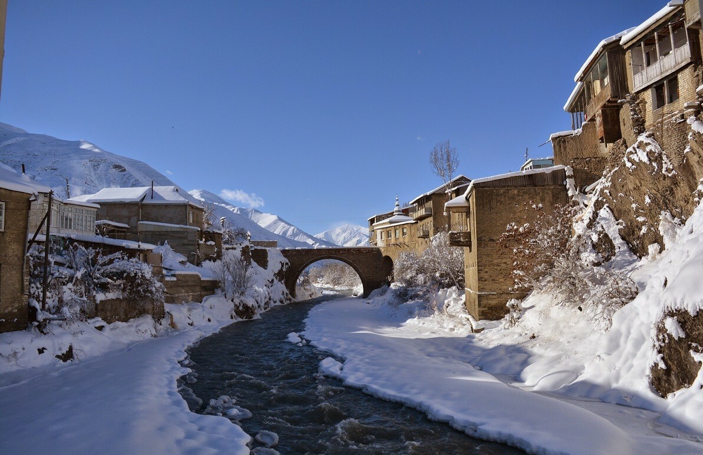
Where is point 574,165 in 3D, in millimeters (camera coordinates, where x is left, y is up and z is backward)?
(-9413, 2627, -17016)

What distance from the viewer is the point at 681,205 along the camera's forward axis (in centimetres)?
1074

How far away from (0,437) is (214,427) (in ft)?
11.3

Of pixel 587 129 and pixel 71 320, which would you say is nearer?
pixel 71 320

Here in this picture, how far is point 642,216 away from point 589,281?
9.86 feet

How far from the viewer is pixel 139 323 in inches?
685

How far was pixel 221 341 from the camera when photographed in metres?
17.8

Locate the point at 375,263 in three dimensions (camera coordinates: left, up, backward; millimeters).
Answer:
(-2477, -3655, -41281)

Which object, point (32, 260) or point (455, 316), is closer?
point (32, 260)

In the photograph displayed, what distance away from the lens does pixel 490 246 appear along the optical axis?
1594 cm

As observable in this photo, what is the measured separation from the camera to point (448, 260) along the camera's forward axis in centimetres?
2227

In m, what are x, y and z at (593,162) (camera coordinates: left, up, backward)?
(-10.16, 2.71, -16.89)

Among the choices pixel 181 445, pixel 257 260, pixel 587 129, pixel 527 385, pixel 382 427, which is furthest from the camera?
pixel 257 260

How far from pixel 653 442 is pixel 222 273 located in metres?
26.1

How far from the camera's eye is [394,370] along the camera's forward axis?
37.0 ft

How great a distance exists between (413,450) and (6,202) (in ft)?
45.2

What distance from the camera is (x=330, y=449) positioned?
690 cm

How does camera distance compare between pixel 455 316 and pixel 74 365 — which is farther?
pixel 455 316

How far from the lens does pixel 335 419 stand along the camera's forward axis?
838 centimetres

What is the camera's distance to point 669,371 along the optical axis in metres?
7.22

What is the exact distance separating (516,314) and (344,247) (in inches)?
1097

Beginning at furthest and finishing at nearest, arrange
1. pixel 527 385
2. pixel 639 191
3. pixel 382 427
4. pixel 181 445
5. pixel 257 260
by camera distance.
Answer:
pixel 257 260
pixel 639 191
pixel 527 385
pixel 382 427
pixel 181 445

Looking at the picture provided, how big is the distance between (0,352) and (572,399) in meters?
14.2
